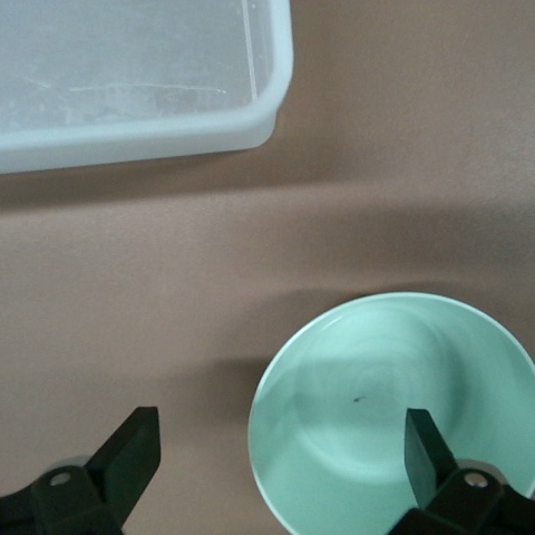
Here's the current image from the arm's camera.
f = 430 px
Input: Give the fingertip-relative position of the mint-green round bowl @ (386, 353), gripper frame. (in cm)
Output: 4.7 centimetres to the right / 1.9 centimetres up / 4.5 centimetres forward.
